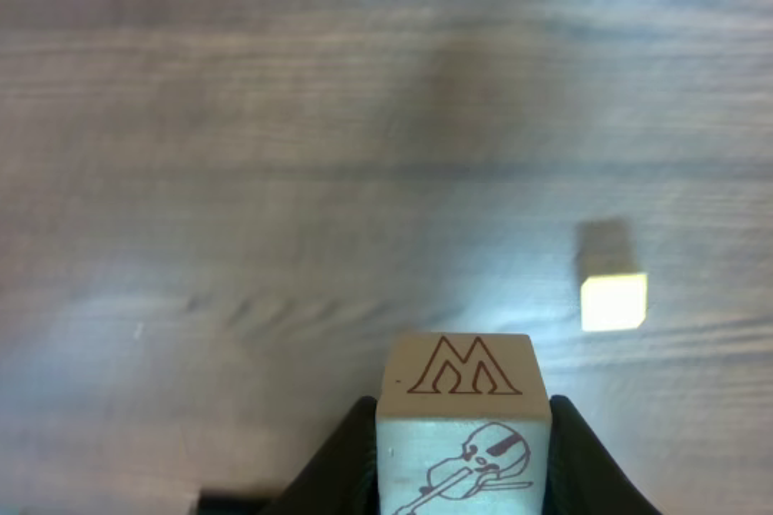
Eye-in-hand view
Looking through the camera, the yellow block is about 9 inches away.
